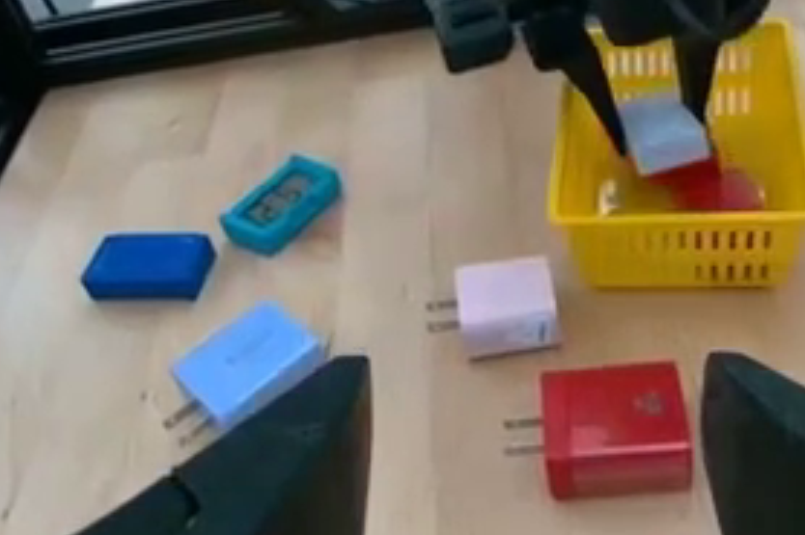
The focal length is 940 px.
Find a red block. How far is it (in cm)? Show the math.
Pixel: (615, 414)
Endpoints: (610, 369), (621, 493)
Apparent size = √((621 - 610)² + (493 - 369)²) = 124 px
Physical size ≈ 4.8 cm
Depth = focal length × physical size / apparent size = 940 × 4.8 / 124 = 36.4 cm
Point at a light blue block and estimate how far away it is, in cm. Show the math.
Pixel: (262, 354)
Endpoints: (198, 404), (298, 324)
Apparent size = √((298 - 198)² + (404 - 324)²) = 128 px
Physical size ≈ 5.4 cm
Depth = focal length × physical size / apparent size = 940 × 5.4 / 128 = 39.7 cm
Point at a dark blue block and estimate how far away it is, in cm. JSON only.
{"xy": [152, 267], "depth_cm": 48.6}
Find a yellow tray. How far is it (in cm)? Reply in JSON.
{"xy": [673, 247], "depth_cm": 40.7}
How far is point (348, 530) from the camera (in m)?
0.091
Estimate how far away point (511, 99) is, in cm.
57.0
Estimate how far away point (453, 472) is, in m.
0.384
